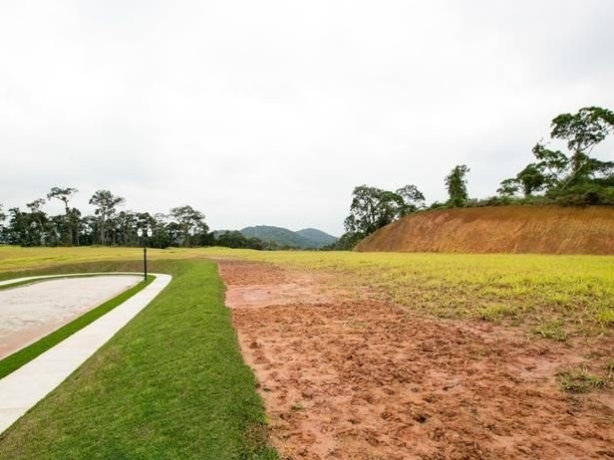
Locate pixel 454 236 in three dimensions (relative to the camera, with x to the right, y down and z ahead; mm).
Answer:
(16529, 772, 39902)

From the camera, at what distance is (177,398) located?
15.0ft

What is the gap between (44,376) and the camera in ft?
21.1

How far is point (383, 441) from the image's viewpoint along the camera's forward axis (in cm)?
368

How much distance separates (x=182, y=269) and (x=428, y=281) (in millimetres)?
17803

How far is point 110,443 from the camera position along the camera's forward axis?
12.3ft

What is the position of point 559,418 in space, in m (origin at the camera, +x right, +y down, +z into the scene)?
(2.84, 2.13, 3.99)

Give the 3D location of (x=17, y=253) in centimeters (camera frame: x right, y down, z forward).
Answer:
(-4156, 341, 5024)

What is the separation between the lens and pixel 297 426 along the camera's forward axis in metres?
4.02

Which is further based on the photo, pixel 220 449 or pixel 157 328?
pixel 157 328

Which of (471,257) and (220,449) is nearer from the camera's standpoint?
(220,449)

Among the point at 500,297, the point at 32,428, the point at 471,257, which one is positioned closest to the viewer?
the point at 32,428

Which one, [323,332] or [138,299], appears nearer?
[323,332]

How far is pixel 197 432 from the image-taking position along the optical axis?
3774 millimetres

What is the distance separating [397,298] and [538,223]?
1142 inches

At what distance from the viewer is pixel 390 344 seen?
272 inches

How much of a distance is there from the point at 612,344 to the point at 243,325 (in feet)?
24.2

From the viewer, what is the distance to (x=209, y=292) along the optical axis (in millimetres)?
12778

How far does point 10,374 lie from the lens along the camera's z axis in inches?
260

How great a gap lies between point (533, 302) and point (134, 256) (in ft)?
123

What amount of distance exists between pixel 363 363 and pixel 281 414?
204 centimetres

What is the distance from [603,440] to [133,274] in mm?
28369

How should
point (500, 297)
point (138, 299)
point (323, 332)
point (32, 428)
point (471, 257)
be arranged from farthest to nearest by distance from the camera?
point (471, 257) > point (138, 299) > point (500, 297) > point (323, 332) > point (32, 428)
